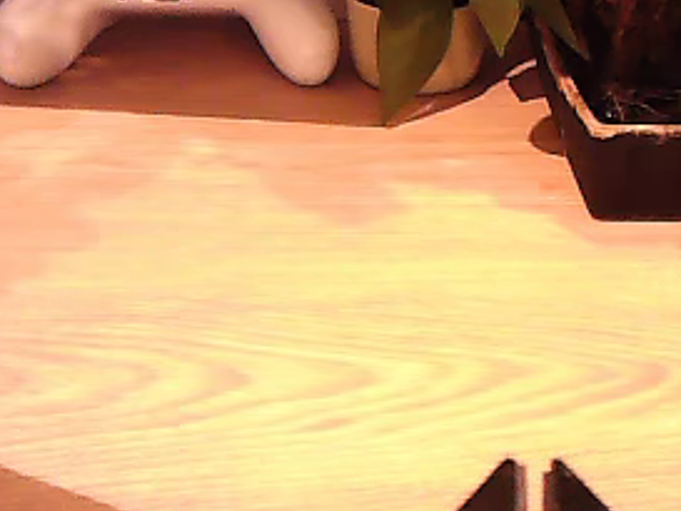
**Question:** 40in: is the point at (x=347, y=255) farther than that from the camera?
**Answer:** no

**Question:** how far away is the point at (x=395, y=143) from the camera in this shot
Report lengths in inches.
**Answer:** 19.8in

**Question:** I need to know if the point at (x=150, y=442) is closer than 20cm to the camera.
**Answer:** no

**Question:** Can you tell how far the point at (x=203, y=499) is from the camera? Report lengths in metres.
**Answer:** 0.322m

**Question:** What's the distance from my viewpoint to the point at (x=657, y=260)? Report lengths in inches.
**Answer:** 16.3in

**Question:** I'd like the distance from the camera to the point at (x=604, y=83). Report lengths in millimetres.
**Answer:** 480mm

